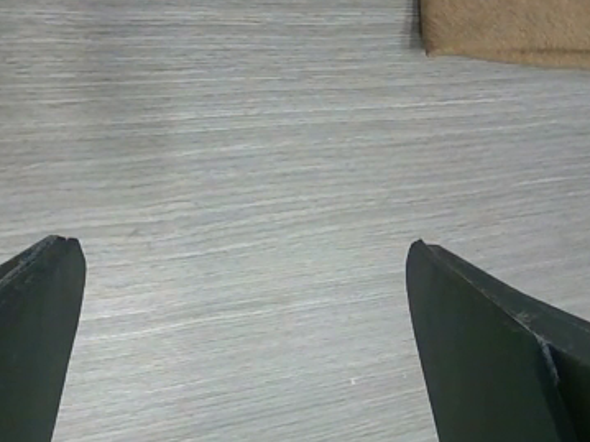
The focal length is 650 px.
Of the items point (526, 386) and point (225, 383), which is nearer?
point (526, 386)

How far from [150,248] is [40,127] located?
7.8 cm

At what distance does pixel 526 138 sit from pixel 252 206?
0.587 ft

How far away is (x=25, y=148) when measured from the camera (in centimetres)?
28.2

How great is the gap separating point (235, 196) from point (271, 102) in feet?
0.168

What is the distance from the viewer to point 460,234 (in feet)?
1.278

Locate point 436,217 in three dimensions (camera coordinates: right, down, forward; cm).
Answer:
(8.1, -0.2, 38.0)

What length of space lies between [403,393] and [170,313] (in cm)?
15.5

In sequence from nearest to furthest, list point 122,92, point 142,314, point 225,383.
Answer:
1. point 122,92
2. point 142,314
3. point 225,383

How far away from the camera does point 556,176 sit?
41.1 centimetres

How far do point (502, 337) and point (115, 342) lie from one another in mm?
255

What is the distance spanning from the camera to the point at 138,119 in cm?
30.0

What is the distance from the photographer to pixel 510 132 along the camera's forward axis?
1.278 ft

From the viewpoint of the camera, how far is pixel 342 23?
13.08 inches

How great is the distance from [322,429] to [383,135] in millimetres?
170

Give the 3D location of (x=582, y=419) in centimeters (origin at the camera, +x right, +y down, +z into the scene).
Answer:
(3.2, 2.2, 7.5)

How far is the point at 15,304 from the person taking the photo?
104 mm

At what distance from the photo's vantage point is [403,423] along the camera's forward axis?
0.400 metres

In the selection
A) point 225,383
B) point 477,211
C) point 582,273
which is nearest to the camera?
point 225,383

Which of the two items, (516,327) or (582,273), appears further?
(582,273)

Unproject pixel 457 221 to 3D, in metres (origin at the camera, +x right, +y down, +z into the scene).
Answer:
(0.095, -0.001, 0.387)

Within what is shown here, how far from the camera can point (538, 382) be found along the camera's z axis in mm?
85

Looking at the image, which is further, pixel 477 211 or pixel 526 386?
pixel 477 211
